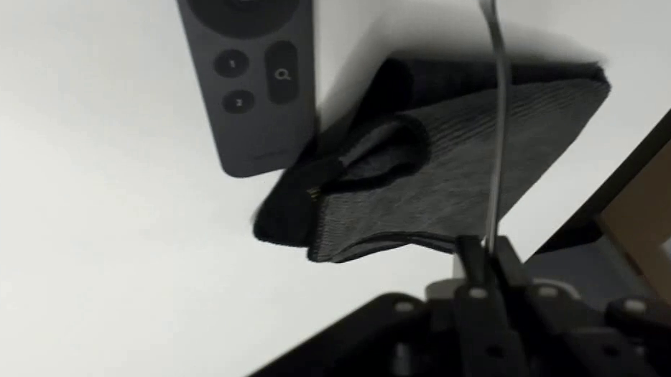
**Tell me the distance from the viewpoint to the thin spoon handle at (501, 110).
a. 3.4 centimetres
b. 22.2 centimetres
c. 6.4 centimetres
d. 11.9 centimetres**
b

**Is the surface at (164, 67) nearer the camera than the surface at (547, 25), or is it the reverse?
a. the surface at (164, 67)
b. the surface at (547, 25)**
a

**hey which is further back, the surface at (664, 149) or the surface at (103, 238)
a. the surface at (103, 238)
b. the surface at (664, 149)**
b

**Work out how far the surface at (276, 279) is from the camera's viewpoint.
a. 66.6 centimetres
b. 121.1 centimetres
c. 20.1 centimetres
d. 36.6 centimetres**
d

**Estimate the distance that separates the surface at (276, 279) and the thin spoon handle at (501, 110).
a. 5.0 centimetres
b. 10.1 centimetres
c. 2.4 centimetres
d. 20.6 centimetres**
d

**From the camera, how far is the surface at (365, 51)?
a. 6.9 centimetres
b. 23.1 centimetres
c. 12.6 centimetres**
b

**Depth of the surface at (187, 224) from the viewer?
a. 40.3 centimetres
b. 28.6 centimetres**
b

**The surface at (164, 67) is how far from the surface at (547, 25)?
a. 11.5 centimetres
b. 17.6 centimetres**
b

